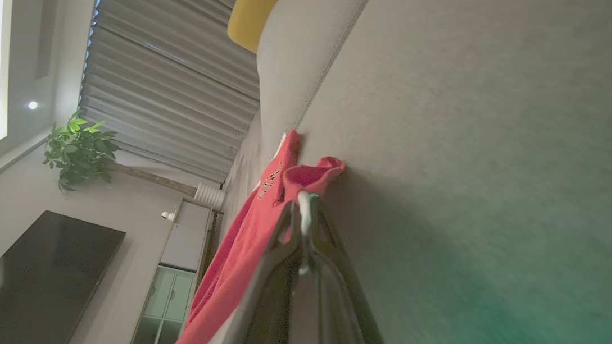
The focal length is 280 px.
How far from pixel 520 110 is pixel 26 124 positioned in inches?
165.34

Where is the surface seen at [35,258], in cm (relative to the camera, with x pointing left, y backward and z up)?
(212.0, -203.3, -67.4)

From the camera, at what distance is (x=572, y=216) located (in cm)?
9.1

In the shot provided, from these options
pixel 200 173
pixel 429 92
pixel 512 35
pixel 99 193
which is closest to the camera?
pixel 512 35

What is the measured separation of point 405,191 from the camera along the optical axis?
156 mm

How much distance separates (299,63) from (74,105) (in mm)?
3975

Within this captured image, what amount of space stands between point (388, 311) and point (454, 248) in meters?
0.05

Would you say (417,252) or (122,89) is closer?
(417,252)

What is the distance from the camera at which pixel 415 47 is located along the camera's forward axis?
197 millimetres

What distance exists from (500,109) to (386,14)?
18.3 cm

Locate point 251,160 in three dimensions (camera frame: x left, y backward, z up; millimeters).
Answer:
(563, -2869, 119)

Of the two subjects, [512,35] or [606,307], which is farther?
[512,35]

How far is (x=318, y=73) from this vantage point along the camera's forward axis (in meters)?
0.55

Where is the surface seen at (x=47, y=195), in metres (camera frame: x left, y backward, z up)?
(2.513, -2.581, -0.226)

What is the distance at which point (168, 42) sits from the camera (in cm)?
327.2

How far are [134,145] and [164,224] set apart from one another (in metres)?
1.48

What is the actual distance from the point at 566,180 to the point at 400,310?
8.8 cm

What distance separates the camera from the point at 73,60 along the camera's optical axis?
313.2 cm

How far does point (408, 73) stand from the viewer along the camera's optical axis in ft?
0.63

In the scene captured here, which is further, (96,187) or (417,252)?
(96,187)

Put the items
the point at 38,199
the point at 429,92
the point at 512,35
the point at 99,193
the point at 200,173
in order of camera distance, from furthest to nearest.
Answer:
1. the point at 200,173
2. the point at 99,193
3. the point at 38,199
4. the point at 429,92
5. the point at 512,35

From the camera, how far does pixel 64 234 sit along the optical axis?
2.31 metres

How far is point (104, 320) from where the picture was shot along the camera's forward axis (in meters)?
1.99
